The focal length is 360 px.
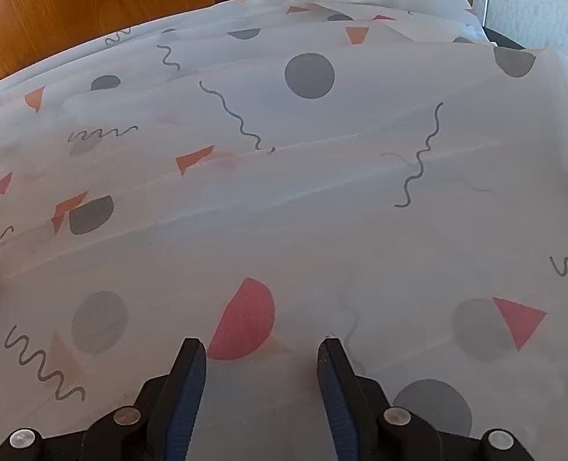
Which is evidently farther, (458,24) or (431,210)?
(458,24)

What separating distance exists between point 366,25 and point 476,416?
33.1 centimetres

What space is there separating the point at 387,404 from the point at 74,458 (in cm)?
7.8

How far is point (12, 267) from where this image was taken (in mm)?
165

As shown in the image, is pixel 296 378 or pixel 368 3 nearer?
pixel 296 378

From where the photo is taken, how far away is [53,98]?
267mm

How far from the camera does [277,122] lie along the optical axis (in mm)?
220

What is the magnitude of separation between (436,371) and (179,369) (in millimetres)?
91

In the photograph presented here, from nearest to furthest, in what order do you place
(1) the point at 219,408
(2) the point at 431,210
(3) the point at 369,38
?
(1) the point at 219,408
(2) the point at 431,210
(3) the point at 369,38

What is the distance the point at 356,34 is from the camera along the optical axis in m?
0.29

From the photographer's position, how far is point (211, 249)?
161mm

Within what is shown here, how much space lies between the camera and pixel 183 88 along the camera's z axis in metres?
0.23

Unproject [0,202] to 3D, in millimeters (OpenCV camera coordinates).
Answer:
(-210, -25, 206)

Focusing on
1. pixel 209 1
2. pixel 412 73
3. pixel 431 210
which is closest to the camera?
pixel 431 210

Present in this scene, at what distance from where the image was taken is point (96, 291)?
15.0 centimetres

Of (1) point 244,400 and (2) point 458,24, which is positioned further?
(2) point 458,24

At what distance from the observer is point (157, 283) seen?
151 millimetres

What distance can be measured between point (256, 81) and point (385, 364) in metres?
0.18

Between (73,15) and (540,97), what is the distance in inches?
18.59

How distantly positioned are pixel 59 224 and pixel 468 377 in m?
0.22

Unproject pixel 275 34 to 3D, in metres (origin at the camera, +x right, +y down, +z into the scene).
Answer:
(-0.005, -0.172, 0.280)

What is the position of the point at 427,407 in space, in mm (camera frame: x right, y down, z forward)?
(52, 62, 109)

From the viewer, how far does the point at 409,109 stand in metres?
0.20
